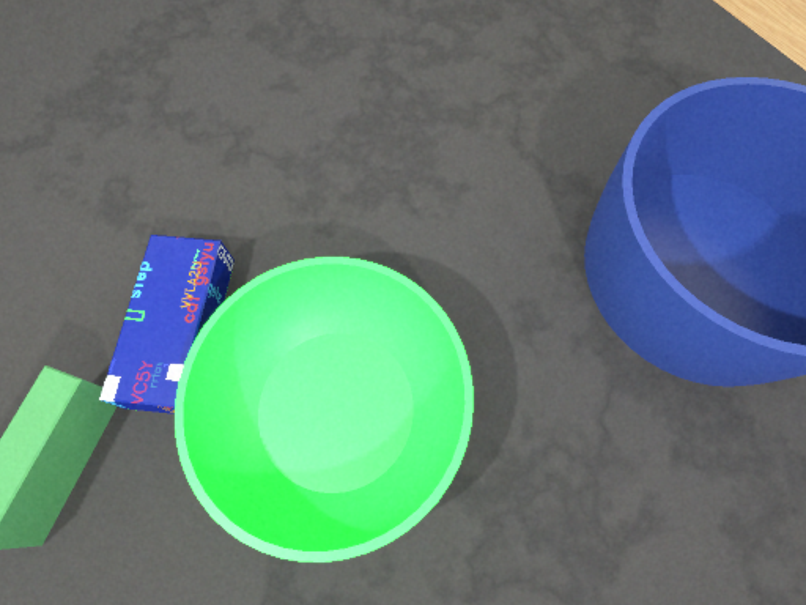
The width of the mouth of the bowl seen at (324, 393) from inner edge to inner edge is 11 centimeters.
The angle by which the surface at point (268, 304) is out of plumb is 22°.
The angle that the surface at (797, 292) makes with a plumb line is 90°.
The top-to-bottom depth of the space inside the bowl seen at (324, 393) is 4 centimeters.
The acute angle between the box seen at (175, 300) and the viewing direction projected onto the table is 8°.
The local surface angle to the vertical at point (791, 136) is 1°.
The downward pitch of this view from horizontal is 71°.
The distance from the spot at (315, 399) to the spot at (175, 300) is 8 centimeters.
